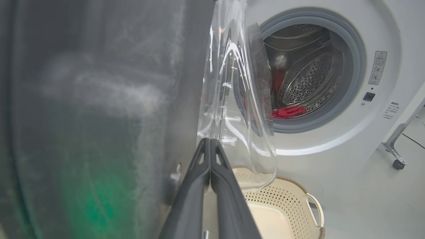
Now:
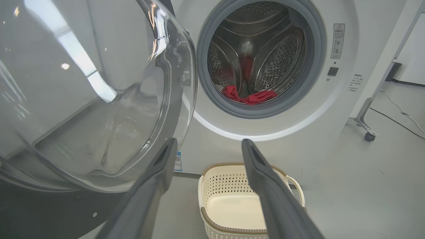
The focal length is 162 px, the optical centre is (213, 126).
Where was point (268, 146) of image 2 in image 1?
[292, 161]
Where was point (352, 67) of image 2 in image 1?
[389, 95]
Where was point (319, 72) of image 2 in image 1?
[355, 96]
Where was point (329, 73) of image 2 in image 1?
[365, 98]
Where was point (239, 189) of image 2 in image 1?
[256, 199]
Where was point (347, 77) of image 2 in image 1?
[383, 104]
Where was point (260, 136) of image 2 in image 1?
[285, 151]
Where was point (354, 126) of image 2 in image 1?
[383, 152]
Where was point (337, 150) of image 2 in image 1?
[362, 175]
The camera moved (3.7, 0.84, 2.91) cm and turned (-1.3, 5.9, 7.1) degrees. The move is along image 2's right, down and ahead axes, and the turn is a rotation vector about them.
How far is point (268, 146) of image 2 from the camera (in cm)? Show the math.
Same point in image 1: (292, 161)
Lens distortion: small
Without the rotation = (292, 161) rotated by (1.3, -5.9, -7.1) degrees = (275, 147)
Disparity in x = 275 - 268 = 7 px, too small to triangulate
Depth ≈ 54.9 cm
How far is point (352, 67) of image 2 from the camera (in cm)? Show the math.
Same point in image 1: (389, 95)
Lens distortion: too large to triangulate
Depth ≈ 38.6 cm
